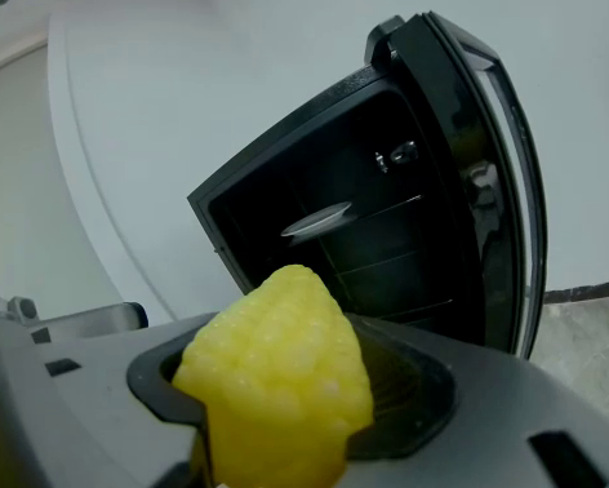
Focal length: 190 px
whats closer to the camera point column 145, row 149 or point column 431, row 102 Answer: point column 431, row 102
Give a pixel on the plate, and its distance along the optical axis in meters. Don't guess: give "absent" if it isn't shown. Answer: column 315, row 222, 0.400 metres
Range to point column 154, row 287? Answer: about 0.557 metres
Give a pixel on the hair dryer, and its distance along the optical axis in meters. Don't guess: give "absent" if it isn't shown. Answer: absent
